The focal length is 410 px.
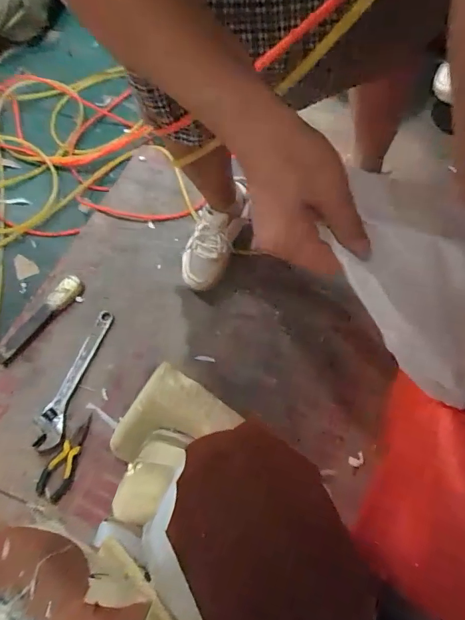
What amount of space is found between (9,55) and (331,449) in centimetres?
139.1

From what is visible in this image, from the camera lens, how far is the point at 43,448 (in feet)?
2.376

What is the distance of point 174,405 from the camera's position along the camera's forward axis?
20.49 inches

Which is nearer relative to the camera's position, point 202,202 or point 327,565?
point 327,565

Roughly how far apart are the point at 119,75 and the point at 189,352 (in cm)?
90.2

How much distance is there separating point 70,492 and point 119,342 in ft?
0.913

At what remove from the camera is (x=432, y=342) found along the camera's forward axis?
12.11 inches

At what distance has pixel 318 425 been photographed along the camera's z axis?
768 millimetres

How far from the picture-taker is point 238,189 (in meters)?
0.812

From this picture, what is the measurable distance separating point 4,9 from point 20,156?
1.625 ft

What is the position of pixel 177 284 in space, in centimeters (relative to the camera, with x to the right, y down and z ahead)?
(-11.7, -5.4, 86.3)

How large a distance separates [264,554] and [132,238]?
2.209 feet

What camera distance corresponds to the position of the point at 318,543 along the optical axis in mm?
445

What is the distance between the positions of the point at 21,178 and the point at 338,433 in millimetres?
999

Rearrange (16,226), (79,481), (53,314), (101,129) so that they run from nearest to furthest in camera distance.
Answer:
1. (79,481)
2. (53,314)
3. (16,226)
4. (101,129)

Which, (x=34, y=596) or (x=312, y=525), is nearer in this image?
(x=34, y=596)

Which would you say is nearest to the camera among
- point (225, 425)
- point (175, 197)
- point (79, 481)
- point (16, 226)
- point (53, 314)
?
point (225, 425)

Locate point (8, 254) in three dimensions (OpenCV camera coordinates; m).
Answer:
(-0.555, -0.137, 1.014)

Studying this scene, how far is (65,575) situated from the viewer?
29.7 centimetres

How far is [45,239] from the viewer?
1013 mm

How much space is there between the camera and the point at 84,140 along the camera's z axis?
1143 millimetres

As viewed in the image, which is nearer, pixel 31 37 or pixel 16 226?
pixel 16 226

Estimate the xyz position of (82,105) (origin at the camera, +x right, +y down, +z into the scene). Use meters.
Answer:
(-0.429, -0.582, 1.166)
